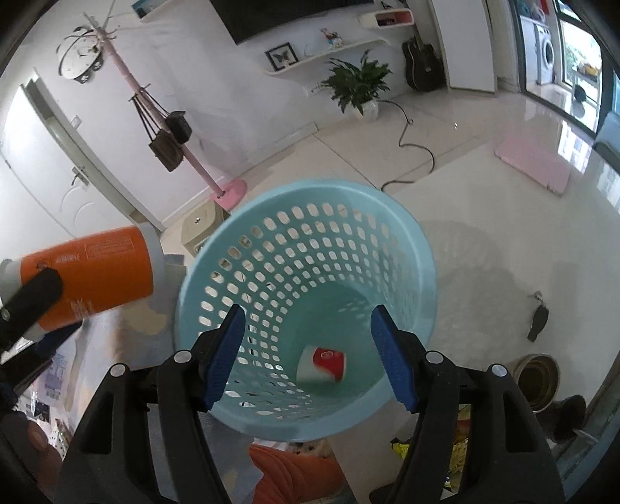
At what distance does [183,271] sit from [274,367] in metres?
0.19

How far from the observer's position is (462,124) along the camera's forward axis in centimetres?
118.1

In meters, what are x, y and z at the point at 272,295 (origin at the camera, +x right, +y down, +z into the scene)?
(-0.060, 0.068, 0.369)

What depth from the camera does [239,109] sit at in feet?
4.60

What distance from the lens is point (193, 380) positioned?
63 millimetres

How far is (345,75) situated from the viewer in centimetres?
120.4

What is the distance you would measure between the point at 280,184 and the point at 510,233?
1.31 m

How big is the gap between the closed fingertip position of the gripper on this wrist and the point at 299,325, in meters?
0.29

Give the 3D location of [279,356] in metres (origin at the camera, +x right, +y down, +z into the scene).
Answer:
(-0.049, 0.163, 0.349)

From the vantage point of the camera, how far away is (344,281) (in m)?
0.40

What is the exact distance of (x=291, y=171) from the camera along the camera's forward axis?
1.50 meters

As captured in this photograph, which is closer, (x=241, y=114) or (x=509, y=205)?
(x=509, y=205)

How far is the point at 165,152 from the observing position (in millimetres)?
1109

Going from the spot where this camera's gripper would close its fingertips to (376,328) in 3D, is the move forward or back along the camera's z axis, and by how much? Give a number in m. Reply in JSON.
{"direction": "back", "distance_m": 0.027}

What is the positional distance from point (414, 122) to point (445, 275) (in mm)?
1406

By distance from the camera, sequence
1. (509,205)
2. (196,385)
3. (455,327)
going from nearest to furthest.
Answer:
(196,385) → (455,327) → (509,205)

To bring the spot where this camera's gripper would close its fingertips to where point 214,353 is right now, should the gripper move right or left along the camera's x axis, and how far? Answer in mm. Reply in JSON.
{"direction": "left", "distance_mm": 35}

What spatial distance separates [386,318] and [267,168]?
5.608 ft

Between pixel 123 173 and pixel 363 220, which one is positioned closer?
pixel 363 220

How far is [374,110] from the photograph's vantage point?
1.41 metres

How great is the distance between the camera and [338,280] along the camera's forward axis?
0.40 meters

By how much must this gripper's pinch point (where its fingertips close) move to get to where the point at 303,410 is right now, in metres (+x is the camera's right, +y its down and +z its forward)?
(-0.007, 0.115, 0.064)

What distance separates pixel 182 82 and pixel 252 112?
0.57 metres

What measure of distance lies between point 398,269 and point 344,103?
4.962ft

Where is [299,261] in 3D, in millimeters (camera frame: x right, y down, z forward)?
(-16, 15, 361)

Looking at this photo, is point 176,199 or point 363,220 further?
point 176,199

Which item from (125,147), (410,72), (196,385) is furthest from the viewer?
(410,72)
